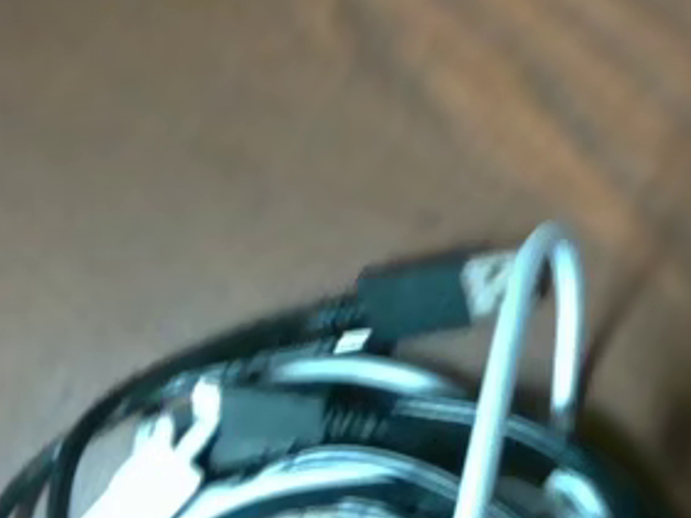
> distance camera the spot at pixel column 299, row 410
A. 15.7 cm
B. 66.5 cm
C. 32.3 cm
A
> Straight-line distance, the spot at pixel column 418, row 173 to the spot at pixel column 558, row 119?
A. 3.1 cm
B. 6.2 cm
A
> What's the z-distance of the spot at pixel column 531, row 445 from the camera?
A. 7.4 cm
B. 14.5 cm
B
